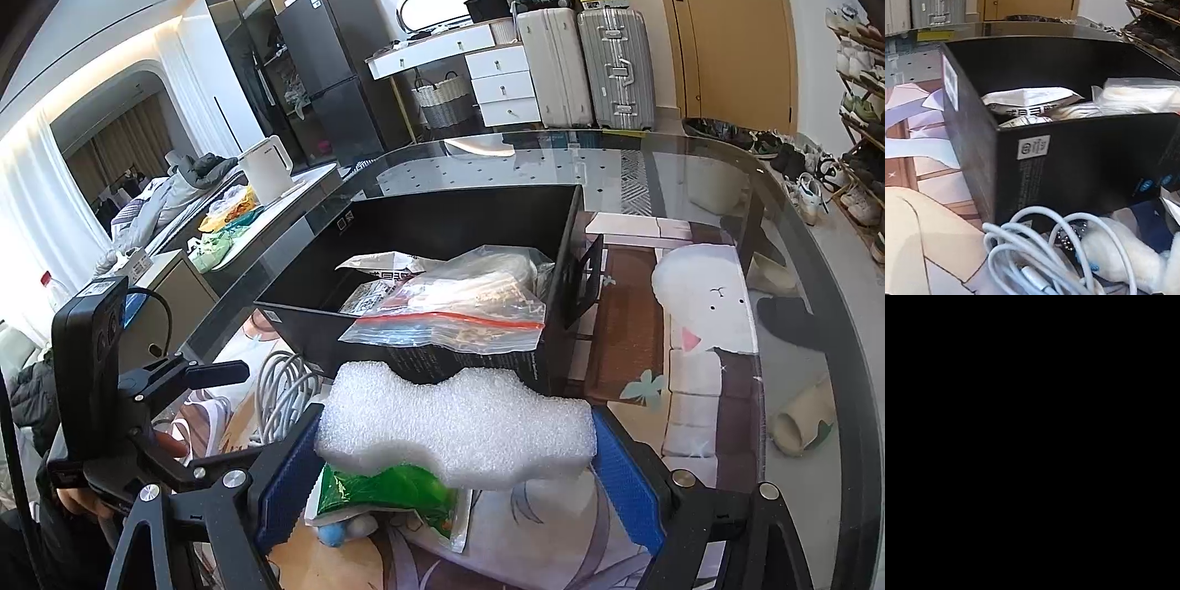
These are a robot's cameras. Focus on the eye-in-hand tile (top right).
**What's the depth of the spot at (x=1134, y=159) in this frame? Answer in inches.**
It's 5.8 inches away.

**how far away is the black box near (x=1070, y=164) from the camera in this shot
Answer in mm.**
127 millimeters, roughly.

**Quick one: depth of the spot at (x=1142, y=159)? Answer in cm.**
Estimated at 15.1 centimeters.

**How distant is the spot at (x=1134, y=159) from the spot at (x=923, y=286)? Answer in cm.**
About 12.8 centimeters.

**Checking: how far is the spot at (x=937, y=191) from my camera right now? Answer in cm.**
Roughly 17.2 centimeters.

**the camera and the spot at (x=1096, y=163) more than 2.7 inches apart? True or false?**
true

